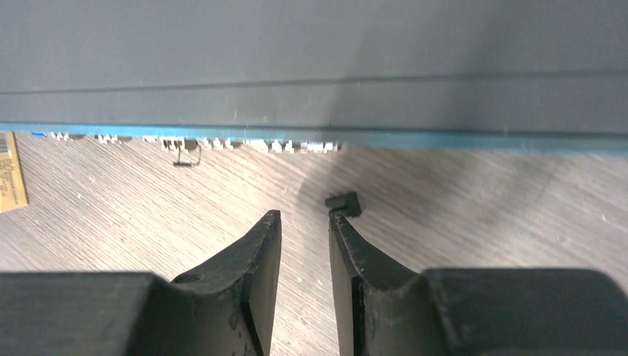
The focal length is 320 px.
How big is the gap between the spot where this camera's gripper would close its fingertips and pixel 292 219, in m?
0.02

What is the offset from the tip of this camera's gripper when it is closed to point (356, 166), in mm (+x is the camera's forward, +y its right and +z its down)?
(4, 25, -25)

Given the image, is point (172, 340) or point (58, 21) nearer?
point (172, 340)

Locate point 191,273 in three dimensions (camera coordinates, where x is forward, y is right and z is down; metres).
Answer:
(0.080, -0.030, 0.023)

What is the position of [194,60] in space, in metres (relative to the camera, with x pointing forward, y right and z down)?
(0.124, -0.045, -0.047)

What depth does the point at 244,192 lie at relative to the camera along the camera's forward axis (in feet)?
0.59

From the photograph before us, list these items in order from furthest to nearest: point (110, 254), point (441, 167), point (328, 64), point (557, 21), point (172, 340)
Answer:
point (110, 254)
point (441, 167)
point (328, 64)
point (557, 21)
point (172, 340)

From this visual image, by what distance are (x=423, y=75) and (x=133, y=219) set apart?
0.681 ft

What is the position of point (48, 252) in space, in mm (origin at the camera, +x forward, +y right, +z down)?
(268, -222, 60)

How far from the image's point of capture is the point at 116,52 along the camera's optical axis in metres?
0.14

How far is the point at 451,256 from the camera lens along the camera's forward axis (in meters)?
0.15

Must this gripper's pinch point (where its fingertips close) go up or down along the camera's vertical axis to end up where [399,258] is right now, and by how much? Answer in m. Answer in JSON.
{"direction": "down", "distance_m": 0.019}

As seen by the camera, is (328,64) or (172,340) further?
(328,64)

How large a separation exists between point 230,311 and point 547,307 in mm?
48

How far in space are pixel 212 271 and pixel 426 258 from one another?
106mm

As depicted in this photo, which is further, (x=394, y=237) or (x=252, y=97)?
(x=394, y=237)

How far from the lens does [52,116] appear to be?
161mm

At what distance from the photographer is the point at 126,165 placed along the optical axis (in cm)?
21.1

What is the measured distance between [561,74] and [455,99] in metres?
0.03

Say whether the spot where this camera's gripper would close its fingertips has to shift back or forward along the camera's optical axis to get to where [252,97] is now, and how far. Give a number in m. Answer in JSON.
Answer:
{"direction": "back", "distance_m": 0.032}

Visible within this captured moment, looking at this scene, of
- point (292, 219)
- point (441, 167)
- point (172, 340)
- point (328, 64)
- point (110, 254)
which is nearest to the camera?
point (172, 340)

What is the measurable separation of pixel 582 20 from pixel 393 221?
3.86 inches

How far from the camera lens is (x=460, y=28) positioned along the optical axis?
0.09 metres

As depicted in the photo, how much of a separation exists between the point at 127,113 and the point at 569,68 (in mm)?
160

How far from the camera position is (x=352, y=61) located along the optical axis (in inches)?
4.00

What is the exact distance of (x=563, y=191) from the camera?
4.87 inches

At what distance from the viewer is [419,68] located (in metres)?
0.10
